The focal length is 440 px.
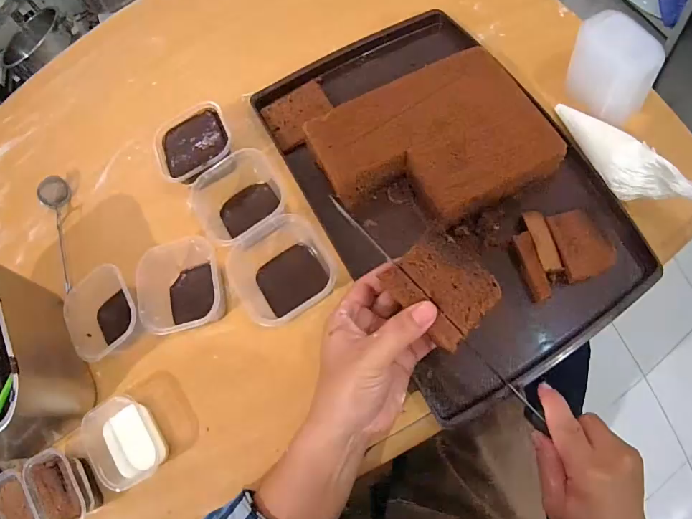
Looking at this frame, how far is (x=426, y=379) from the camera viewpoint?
1.093 feet

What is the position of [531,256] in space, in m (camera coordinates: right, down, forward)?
(0.152, -0.003, 0.340)

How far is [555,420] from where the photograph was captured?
9.92 inches

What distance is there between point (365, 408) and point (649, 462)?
1.070 meters

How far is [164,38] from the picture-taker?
1.655 ft

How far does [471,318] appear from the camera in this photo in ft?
0.855

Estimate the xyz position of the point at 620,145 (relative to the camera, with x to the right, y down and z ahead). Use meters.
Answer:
(0.237, -0.100, 0.320)

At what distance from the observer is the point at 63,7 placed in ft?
4.367

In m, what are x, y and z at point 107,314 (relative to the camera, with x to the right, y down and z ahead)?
(-0.242, 0.056, 0.400)

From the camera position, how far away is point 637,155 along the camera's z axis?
309mm

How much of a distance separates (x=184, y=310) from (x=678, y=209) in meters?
0.480

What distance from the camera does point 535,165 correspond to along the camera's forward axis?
0.329 metres

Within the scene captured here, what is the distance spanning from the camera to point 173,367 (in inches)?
14.89

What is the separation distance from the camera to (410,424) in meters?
0.332
